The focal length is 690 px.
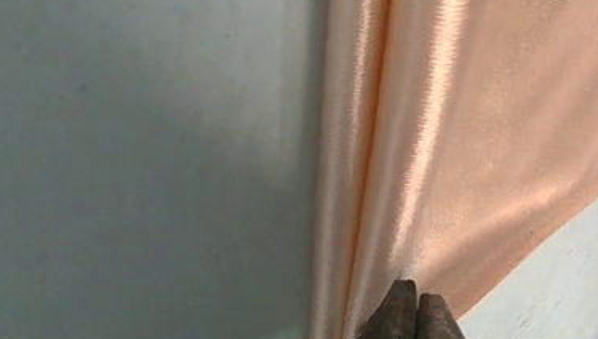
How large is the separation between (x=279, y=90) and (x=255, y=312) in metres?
0.040

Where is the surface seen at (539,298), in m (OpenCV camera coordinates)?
(0.092, 0.049, 0.251)

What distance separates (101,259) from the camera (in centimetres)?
8.5

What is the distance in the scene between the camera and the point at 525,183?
0.569 ft

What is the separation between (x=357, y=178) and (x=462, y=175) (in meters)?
0.039

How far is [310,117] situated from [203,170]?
18mm

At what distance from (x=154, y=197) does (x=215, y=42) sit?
2.0 centimetres

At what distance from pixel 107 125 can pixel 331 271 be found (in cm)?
5.8

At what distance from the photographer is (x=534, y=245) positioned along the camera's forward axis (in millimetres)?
199

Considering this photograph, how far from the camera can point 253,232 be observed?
103 mm

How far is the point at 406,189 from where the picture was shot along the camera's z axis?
0.128 meters

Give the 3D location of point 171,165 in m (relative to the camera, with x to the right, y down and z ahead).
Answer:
(-0.015, 0.000, 0.086)

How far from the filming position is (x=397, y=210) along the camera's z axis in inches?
5.08

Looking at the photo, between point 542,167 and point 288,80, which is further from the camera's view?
point 542,167

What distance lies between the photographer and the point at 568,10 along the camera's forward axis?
0.480 feet

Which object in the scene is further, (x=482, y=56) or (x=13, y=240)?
(x=482, y=56)

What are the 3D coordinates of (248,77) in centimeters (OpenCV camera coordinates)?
(-0.6, -1.1, 8.7)

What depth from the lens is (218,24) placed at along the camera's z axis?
0.264ft

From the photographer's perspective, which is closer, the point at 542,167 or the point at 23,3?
the point at 23,3

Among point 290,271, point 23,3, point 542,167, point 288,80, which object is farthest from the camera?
point 542,167

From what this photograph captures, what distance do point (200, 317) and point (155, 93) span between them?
3.9cm

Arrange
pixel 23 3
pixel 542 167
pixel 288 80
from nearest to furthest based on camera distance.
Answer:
pixel 23 3 < pixel 288 80 < pixel 542 167

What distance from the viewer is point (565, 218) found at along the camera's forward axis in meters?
0.208
